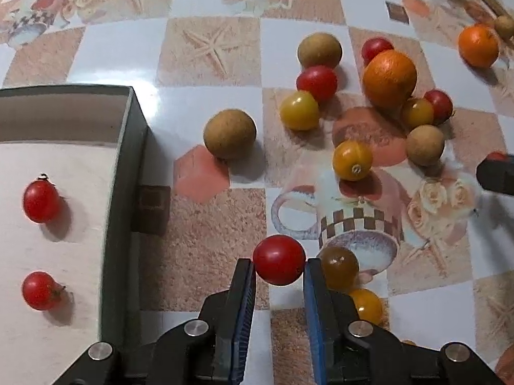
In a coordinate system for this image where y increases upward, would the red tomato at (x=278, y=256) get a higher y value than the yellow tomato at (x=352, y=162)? no
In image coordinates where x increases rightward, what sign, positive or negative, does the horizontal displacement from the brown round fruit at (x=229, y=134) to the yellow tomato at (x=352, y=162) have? positive
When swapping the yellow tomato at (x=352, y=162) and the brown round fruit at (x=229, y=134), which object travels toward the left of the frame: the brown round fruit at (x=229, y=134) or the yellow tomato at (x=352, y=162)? the yellow tomato
